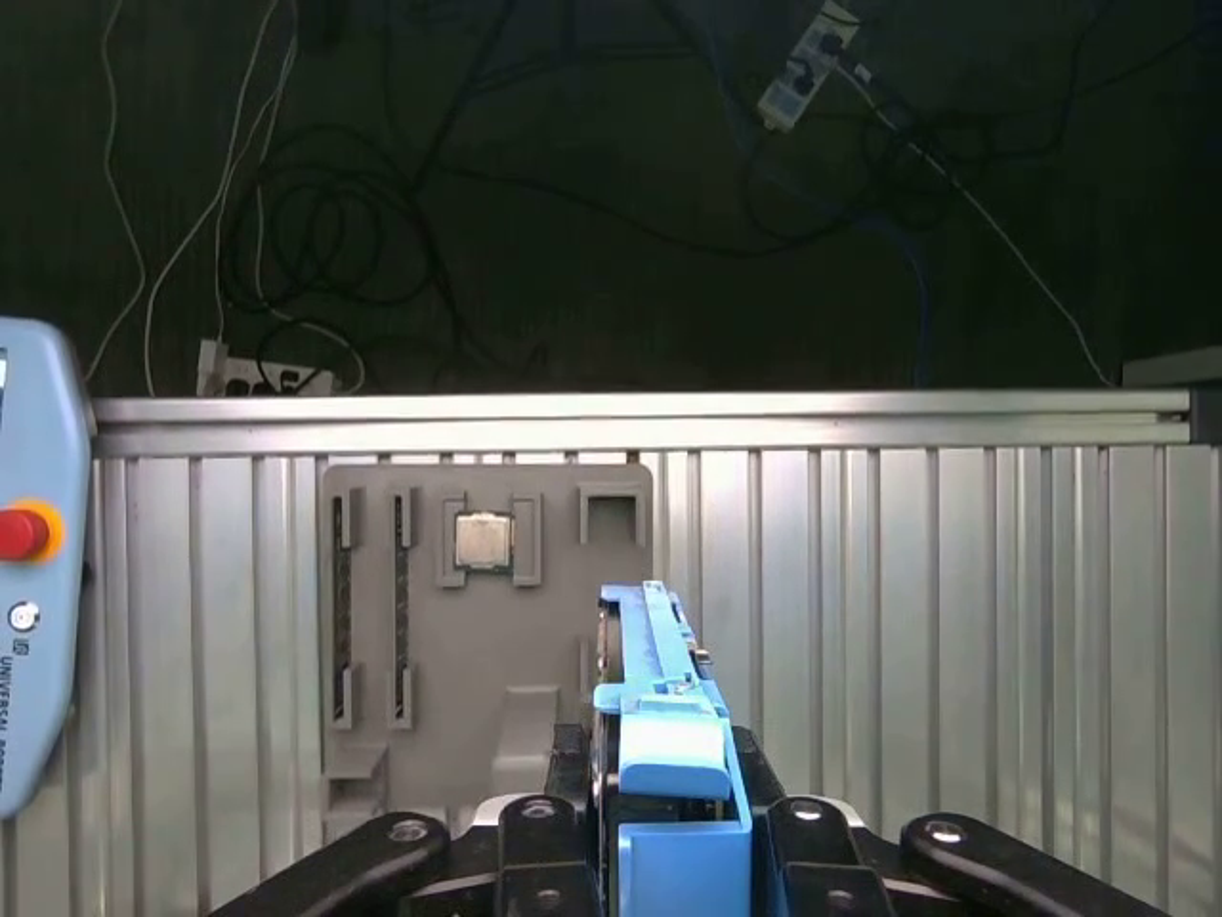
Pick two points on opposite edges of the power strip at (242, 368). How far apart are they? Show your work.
Physical size ≈ 18.4 cm
Edges: (197, 368), (312, 368)
Apparent size = 312 - 197 = 115 px
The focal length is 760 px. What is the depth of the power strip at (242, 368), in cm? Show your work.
Depth = focal length * physical size / apparent size = 760 * 18.4 / 115 = 121.6 cm
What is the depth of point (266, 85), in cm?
129.0
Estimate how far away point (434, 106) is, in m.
1.296
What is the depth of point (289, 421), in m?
0.477
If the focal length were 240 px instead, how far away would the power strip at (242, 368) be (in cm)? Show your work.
Depth = focal length * physical size / apparent size = 240 * 18.4 / 115 = 38.4 cm
